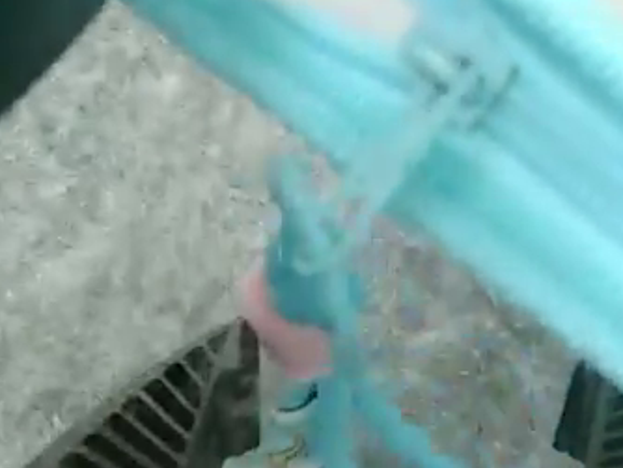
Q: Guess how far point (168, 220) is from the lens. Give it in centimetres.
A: 22.8 cm
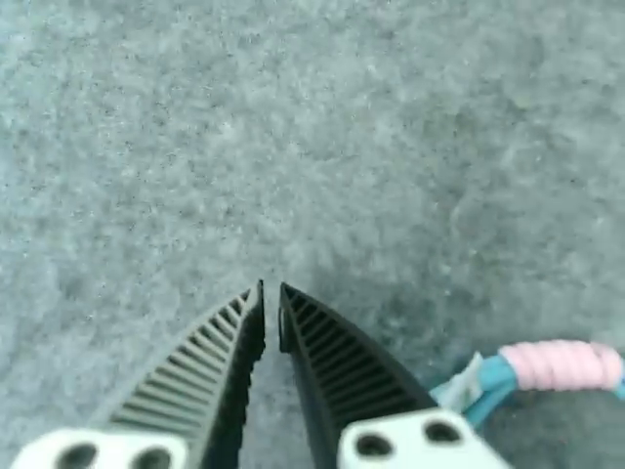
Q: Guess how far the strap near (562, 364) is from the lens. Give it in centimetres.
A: 13.4 cm
